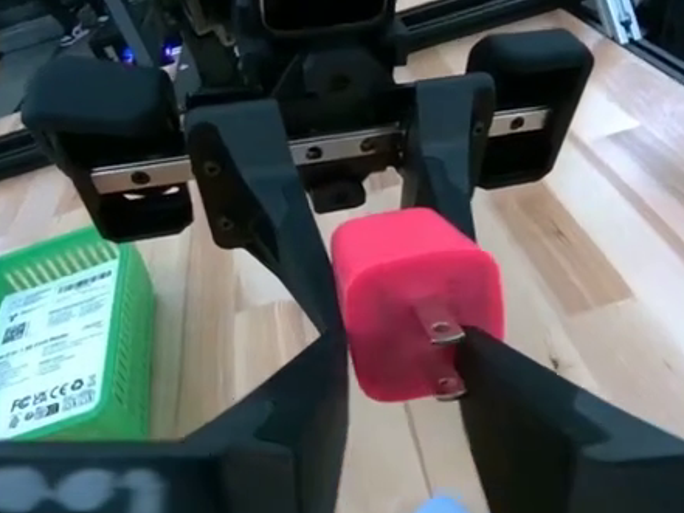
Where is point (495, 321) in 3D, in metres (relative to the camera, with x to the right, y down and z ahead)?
(0.033, 0.014, 0.105)

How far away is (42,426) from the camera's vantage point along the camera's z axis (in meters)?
0.23

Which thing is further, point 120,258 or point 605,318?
point 120,258

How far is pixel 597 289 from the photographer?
26.9 cm

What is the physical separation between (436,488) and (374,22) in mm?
191

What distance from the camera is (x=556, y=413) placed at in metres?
0.07

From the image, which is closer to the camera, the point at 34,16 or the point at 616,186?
the point at 616,186

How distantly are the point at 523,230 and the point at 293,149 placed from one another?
18.7 cm

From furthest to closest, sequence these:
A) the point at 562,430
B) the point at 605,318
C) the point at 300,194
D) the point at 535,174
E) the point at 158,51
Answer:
1. the point at 158,51
2. the point at 605,318
3. the point at 535,174
4. the point at 300,194
5. the point at 562,430

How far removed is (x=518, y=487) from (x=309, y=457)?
3.5cm

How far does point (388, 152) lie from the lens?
196 millimetres

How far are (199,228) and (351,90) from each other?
25.2 centimetres

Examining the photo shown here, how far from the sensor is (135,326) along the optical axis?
29.8 centimetres

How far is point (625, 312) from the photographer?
0.25 metres

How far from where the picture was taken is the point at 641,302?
25.6 cm

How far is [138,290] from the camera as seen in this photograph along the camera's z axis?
317 mm

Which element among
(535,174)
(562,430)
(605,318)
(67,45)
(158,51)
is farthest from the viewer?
(67,45)

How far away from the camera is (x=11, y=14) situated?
3931mm

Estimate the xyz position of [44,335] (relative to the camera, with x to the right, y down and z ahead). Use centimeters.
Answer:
(-17.2, 4.6, 29.6)

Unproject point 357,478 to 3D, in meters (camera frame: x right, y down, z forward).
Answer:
(0.007, 0.102, 0.229)

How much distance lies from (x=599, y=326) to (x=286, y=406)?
0.23 meters

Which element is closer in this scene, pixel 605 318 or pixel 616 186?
pixel 605 318

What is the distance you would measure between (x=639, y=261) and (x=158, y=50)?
2.03 m
